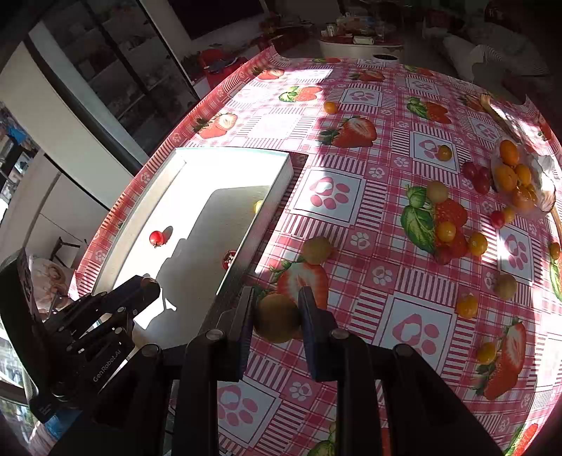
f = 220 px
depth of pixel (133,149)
About 109.8 cm.

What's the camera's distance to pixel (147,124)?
Its depth is about 141.0 cm.

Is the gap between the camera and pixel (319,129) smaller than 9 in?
No.

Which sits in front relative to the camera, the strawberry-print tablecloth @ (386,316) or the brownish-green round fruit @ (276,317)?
The brownish-green round fruit, it seems.

